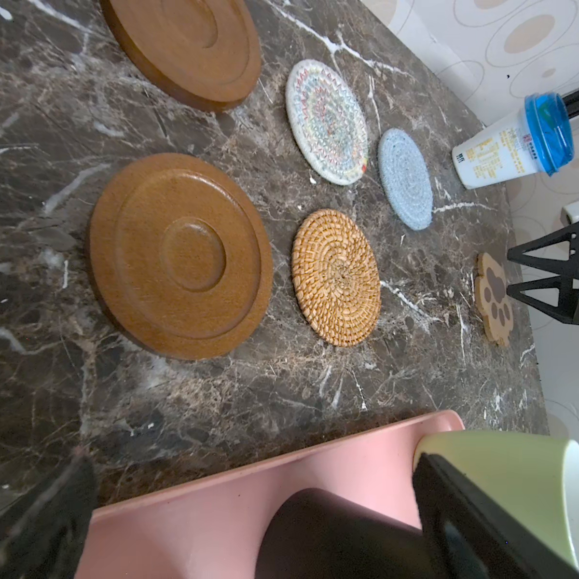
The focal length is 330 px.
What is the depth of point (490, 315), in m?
0.44
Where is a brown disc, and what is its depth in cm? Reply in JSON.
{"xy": [190, 43], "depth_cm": 20.6}
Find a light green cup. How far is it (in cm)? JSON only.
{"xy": [531, 471], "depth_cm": 22.1}
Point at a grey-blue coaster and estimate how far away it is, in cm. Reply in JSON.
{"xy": [402, 167], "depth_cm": 35.7}
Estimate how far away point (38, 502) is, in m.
0.07
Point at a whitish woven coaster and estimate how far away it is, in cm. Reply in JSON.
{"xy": [322, 107], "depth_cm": 28.4}
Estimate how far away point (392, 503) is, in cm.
26.4
